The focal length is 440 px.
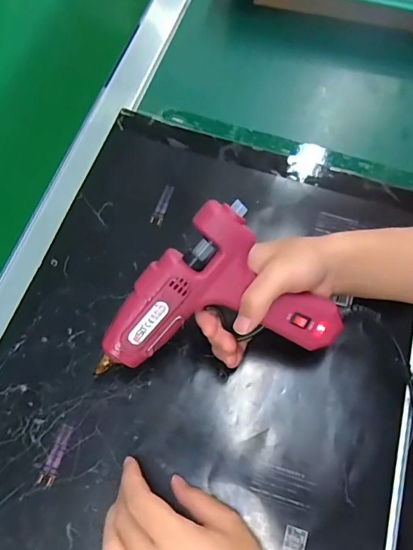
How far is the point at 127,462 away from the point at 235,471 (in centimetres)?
9.1

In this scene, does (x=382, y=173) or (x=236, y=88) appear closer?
(x=382, y=173)

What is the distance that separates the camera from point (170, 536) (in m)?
0.272

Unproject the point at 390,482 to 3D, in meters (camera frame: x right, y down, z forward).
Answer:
(0.150, 0.170, 0.347)

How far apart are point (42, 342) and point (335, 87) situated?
1.442 feet

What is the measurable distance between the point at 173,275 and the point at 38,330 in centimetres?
15.5

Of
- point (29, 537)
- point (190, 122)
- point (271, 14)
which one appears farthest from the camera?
point (271, 14)

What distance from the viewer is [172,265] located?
0.323 metres

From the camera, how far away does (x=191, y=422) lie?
365mm

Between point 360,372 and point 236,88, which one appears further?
point 236,88

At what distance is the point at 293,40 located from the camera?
0.578m

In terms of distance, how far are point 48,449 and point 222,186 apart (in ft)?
0.987

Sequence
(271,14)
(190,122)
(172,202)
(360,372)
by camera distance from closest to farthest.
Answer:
1. (360,372)
2. (172,202)
3. (190,122)
4. (271,14)

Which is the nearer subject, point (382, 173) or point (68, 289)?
point (68, 289)

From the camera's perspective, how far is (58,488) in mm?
343

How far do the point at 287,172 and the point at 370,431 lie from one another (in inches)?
10.82

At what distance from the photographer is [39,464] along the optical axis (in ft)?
1.145

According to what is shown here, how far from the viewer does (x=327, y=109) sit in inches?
20.53

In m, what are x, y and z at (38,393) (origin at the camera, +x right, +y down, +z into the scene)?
(-0.143, 0.101, 0.373)

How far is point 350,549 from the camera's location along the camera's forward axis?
325 millimetres

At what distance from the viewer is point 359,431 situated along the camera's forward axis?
0.363 meters

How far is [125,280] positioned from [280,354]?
0.534 feet

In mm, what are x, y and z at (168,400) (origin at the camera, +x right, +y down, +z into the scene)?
(-33, 108, 373)
